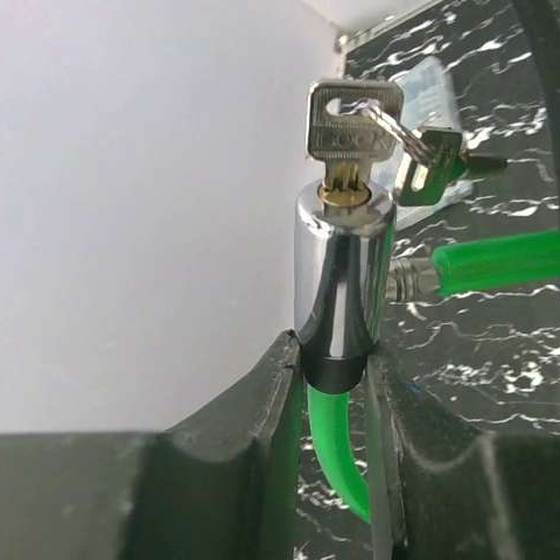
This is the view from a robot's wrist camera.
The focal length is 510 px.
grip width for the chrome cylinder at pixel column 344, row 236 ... 2.1 centimetres
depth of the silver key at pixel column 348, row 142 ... 9.9 centimetres
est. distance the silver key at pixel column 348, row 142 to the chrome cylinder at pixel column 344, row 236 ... 1.9 centimetres
